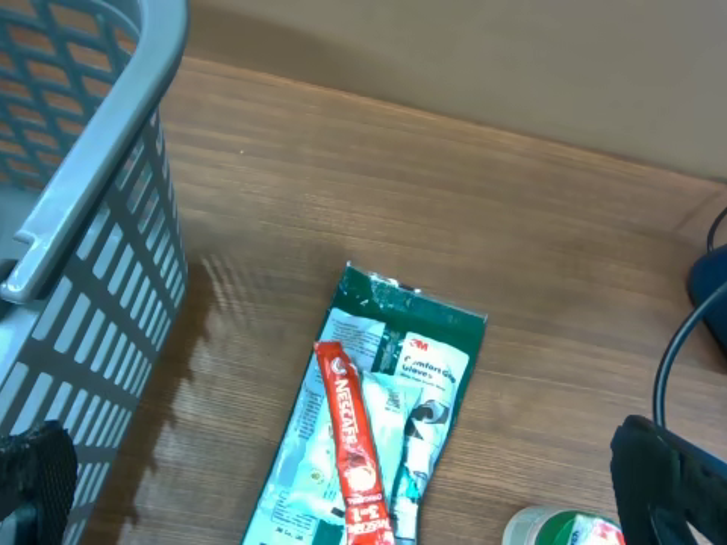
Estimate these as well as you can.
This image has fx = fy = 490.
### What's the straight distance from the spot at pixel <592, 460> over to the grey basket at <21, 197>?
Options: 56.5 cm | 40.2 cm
56.5 cm

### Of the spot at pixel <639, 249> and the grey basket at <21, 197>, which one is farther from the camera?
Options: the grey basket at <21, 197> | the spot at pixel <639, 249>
the spot at pixel <639, 249>

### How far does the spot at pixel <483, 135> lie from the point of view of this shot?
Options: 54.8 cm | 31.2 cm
54.8 cm

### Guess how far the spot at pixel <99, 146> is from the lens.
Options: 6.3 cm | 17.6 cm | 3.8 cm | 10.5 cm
17.6 cm

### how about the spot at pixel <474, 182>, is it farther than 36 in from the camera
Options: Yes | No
No

